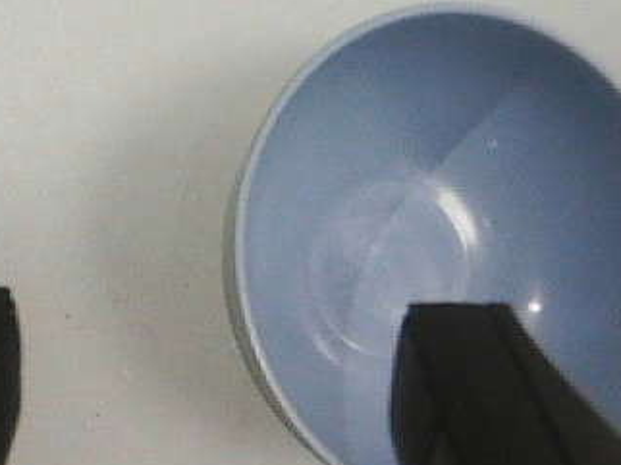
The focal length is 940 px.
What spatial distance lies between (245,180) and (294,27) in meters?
0.112

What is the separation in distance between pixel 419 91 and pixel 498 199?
48 mm

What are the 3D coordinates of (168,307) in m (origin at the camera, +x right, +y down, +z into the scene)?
(-0.047, 0.025, 0.314)

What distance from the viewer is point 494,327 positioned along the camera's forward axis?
4.36 inches

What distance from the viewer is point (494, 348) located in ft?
0.352

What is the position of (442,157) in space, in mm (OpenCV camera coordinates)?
(42, -24, 306)

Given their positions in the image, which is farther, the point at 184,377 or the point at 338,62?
the point at 184,377

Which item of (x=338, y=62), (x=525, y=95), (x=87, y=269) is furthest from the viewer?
(x=87, y=269)

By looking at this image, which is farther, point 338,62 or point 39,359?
point 39,359

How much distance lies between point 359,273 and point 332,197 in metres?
0.025

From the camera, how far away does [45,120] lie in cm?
31.4

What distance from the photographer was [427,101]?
29.2 centimetres

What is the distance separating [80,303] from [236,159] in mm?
71

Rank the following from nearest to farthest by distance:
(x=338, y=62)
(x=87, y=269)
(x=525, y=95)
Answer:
(x=338, y=62), (x=525, y=95), (x=87, y=269)

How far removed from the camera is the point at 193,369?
1.027ft

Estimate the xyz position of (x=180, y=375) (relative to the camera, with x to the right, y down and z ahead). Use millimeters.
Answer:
(-43, 46, 312)

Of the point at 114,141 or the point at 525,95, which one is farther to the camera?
the point at 114,141

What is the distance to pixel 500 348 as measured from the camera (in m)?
0.107

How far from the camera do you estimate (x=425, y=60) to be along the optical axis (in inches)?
10.90

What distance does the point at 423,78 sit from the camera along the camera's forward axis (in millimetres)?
284

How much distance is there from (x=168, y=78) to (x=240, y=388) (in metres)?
0.107

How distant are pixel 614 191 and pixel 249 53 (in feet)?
0.411

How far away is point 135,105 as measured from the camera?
318 millimetres
